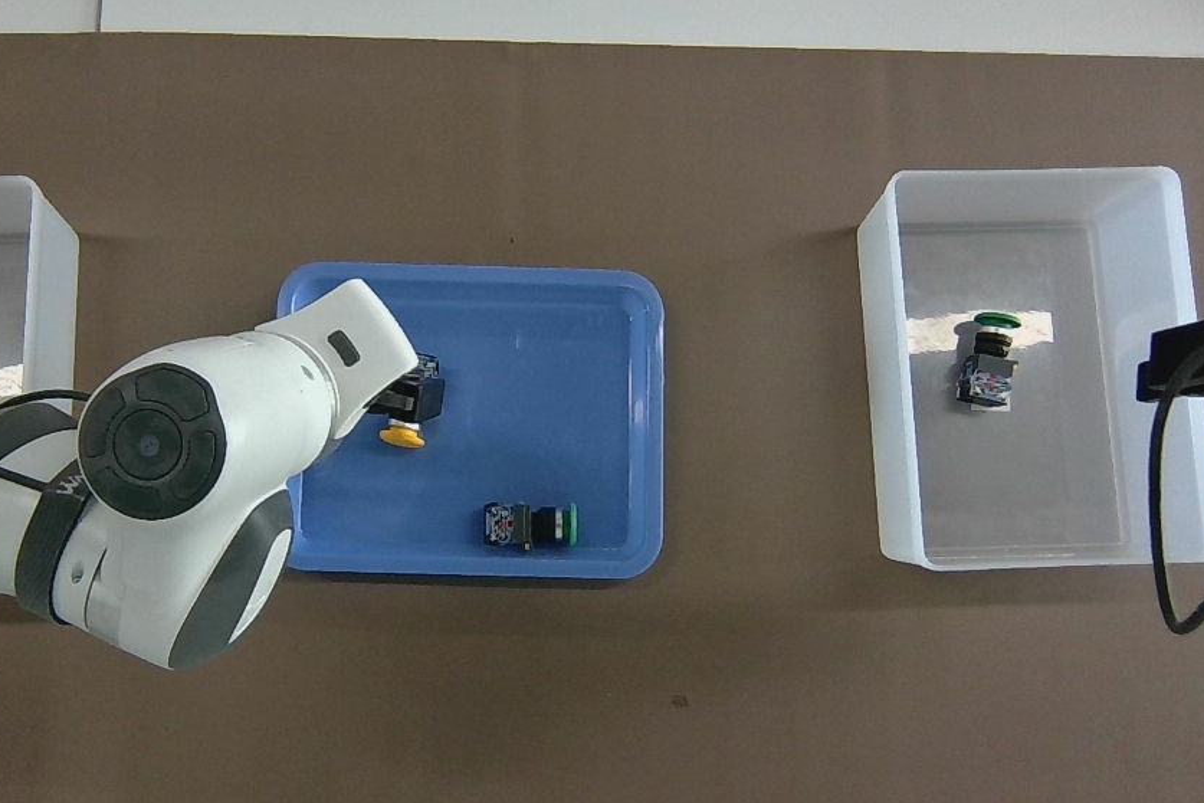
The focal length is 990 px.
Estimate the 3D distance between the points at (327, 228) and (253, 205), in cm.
7.1
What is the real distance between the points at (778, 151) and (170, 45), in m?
0.579
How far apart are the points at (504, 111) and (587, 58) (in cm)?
9.4
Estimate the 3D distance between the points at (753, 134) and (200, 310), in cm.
53.6
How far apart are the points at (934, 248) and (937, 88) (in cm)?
15.9
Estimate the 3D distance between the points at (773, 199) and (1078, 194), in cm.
27.4
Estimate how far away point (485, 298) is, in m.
0.891
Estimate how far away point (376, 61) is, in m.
0.927
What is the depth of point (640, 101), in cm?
92.5
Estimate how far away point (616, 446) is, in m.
0.880
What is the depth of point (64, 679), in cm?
83.8
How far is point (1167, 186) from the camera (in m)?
0.822
